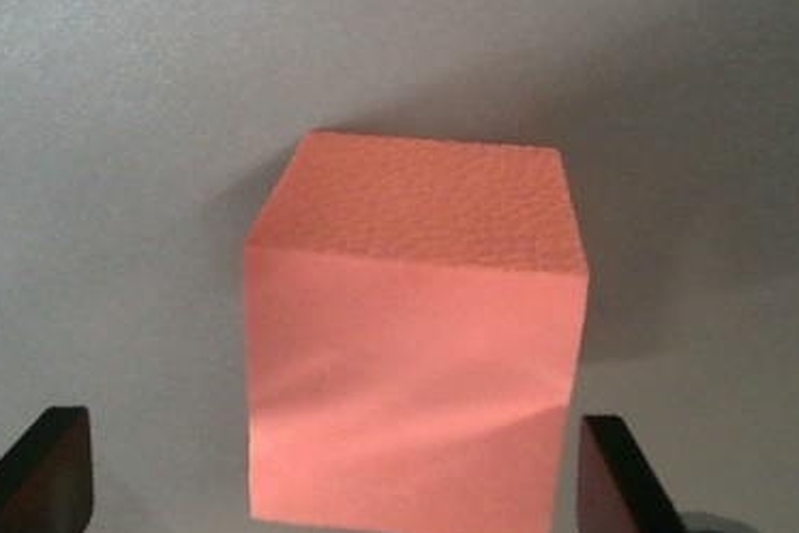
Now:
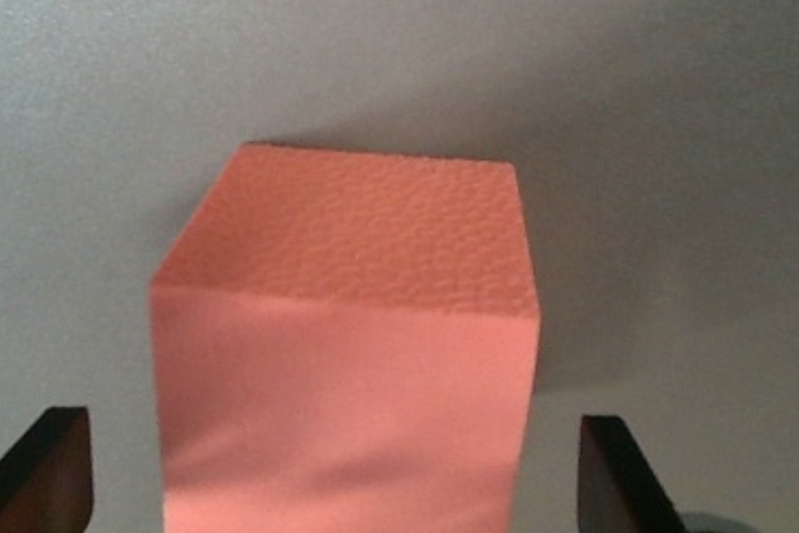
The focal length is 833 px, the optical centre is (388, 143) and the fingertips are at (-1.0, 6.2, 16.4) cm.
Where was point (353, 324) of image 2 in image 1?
[424, 281]
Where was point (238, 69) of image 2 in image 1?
[308, 63]
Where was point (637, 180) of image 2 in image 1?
[672, 163]
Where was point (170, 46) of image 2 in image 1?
[246, 41]
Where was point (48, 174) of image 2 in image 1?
[133, 159]
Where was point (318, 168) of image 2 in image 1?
[381, 151]
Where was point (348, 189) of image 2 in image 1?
[409, 169]
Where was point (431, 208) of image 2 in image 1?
[486, 185]
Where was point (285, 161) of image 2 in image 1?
[352, 145]
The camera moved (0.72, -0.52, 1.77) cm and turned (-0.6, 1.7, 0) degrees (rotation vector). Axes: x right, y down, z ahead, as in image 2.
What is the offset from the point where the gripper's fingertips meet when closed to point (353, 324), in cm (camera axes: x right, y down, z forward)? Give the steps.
Match in image 1: (424, 281)
Lens distortion: small
Without the rotation = (424, 281) rotated by (0.6, -1.7, 0) degrees = (399, 272)
Disparity in y = 272 - 324 = -52 px
Pixels from centre = 272 - 143 = 129 px
Depth = (focal length * move down - pixels from centre * move ahead) / disparity = (833 * (-0.52) - 129 * 1.77) / (-52) = (-433.16 - 228.33) / (-52) = -661.49 / (-52) = 12.7 cm
Right of the camera = (x - centre x) * depth / focal length = (353 - 388) * 12.7 / 833 = -0.5 cm
Down from the camera = (y - centre y) * depth / focal length = (324 - 143) * 12.7 / 833 = 2.8 cm
From the fingertips = (right, down, depth) - fingertips = (-0.5, 2.8, 12.7) - (-1.0, 6.2, 16.4) = (0.5, -3.4, -3.7) cm
Between the fingers? no
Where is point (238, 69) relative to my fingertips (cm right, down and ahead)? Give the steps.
Match in image 1: (308, 63)
Lens distortion: small
Without the rotation = (308, 63) rotated by (0.6, -1.7, 0) degrees = (283, 54)
Disparity in x = 283 - 238 = 45 px
Pixels from centre = 283 - 388 = -105 px
Depth = (focal length * move right - pixels from centre * move ahead) / disparity = (833 * 0.72 - (-105) * 1.77) / 45 = (599.76 - (-185.85)) / 45 = 785.61 / 45 = 17.5 cm
Right of the camera = (x - centre x) * depth / focal length = (238 - 388) * 17.5 / 833 = -3.2 cm
Down from the camera = (y - centre y) * depth / focal length = (69 - 143) * 17.5 / 833 = -1.6 cm
From the fingertips = (right, down, depth) - fingertips = (-3.2, -1.6, 17.5) - (-1.0, 6.2, 16.4) = (-2.2, -7.8, 1.1) cm
Between the fingers? no
